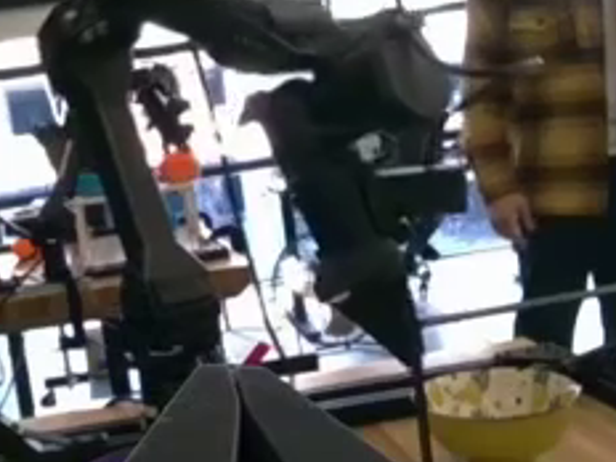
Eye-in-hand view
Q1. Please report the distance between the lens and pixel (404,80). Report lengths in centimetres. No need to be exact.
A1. ~55 centimetres

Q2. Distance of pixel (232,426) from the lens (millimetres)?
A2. ~86 millimetres

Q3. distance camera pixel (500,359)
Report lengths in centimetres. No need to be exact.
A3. ~90 centimetres

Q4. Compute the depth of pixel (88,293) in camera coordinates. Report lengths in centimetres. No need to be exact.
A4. ~174 centimetres

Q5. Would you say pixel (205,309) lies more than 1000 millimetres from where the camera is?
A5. No

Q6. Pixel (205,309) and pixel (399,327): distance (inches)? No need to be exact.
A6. ~9 inches

